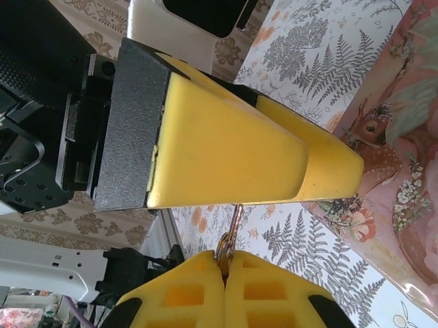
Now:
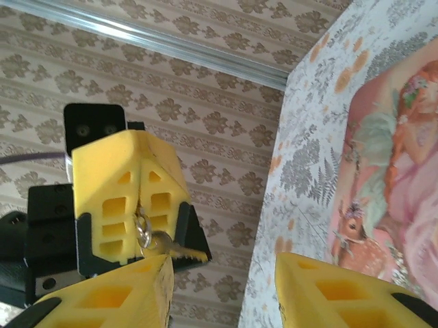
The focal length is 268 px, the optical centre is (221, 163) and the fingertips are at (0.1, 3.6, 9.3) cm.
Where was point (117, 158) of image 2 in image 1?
out of view
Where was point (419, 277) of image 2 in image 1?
[434, 193]
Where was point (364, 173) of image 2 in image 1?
[412, 76]
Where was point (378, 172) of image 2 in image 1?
[433, 79]
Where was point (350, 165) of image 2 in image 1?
[394, 61]
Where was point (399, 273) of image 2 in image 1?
[410, 184]
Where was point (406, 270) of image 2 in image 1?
[420, 184]
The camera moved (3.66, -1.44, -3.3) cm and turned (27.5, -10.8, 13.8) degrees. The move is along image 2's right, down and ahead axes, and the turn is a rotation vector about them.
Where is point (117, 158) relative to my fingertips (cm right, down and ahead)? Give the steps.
In image 1: out of view, so can't triangulate
Estimated depth ~ 10.8 cm
Right of the camera = (x - centre x) * depth / focal length = (117 - 221) * 10.8 / 268 = -4.2 cm
Down from the camera = (y - centre y) * depth / focal length = (158 - 163) * 10.8 / 268 = -0.2 cm
Offset = (right, down, depth) - fingertips = (-4.2, -0.2, 10.8) - (0.1, 3.6, 9.3) = (-4.3, -3.8, 1.5) cm
Between the fingers? no
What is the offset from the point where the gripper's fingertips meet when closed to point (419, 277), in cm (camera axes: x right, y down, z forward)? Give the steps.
In image 1: (434, 193)
Lens distortion: small
With the camera's turn undone = (434, 193) rotated by (-27.5, 10.8, -13.8) degrees = (598, 279)
Parallax in x = 598 - 419 = 179 px
Pixels from centre = 598 - 221 = 377 px
Depth = (focal length * move right - pixels from centre * move ahead) / parallax = (268 * 3.66 - 377 * (-3.3)) / 179 = (980.88 - (-1244.1)) / 179 = 2224.98 / 179 = 12.4 cm
Right of the camera = (x - centre x) * depth / focal length = (419 - 221) * 12.4 / 268 = 9.2 cm
Down from the camera = (y - centre y) * depth / focal length = (277 - 163) * 12.4 / 268 = 5.3 cm
Offset = (right, down, depth) - fingertips = (9.2, 5.3, 12.4) - (0.1, 3.6, 9.3) = (9.1, 1.7, 3.1) cm
Between the fingers? no
